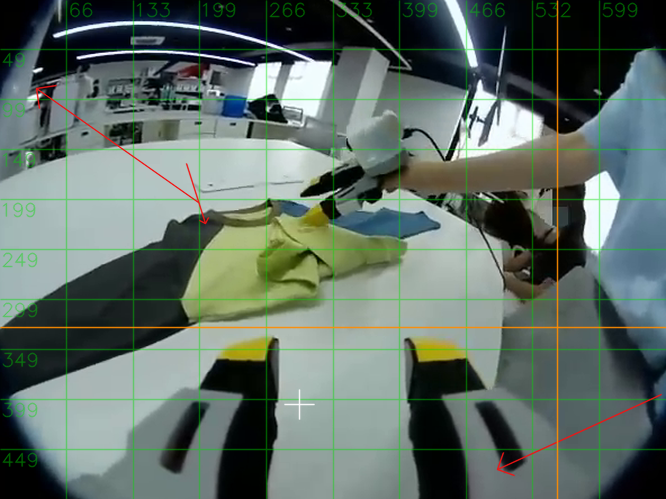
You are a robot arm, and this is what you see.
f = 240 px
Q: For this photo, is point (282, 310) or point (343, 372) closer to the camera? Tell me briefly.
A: Closer: point (343, 372)
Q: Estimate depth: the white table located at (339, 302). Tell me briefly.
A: Around 0.270 m.
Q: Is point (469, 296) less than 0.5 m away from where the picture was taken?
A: yes
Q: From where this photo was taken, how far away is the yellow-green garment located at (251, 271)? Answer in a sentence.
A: The yellow-green garment located at (251, 271) sits about 0.261 m away.
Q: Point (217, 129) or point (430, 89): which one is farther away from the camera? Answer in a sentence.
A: Point (430, 89) is further away.
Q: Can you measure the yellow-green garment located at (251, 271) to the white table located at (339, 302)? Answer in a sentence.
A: I get 0.107 m.
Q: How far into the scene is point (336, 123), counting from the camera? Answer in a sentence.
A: The depth is 4.101 m.
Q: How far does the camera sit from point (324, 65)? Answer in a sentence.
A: Its depth is about 4.411 m.
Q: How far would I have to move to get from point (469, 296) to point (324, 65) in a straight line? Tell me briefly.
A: ~6.040 m
